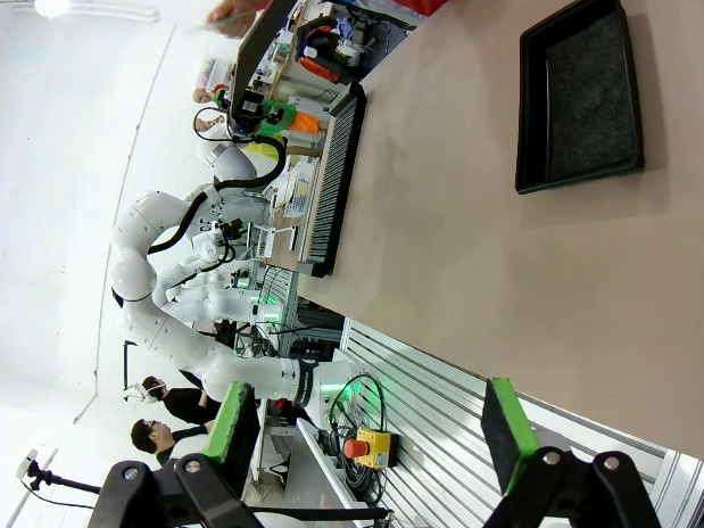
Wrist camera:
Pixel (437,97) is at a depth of 60.7 centimetres.
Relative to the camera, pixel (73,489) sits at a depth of 269.4 centimetres.
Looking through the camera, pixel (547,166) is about 35.1 centimetres away.
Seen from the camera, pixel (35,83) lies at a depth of 394.9 centimetres.
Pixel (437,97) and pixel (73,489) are 410.7 centimetres apart.
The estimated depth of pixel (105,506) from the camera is 7.2 centimetres.
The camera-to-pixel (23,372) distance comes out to 438.1 centimetres.
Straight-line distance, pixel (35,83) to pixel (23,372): 404.1 centimetres.
